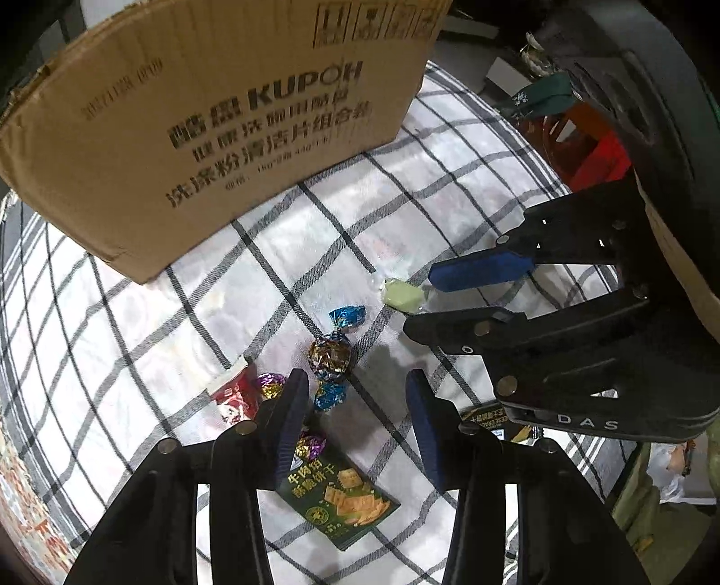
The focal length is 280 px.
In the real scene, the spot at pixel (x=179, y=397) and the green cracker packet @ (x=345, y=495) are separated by 5 inches, point to point.
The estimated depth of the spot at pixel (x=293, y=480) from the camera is 5 inches.
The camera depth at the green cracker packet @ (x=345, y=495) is 5 inches.
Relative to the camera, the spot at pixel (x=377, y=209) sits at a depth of 8 inches.
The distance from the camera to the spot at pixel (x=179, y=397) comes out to 6 inches.
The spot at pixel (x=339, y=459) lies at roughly 6 inches from the camera.
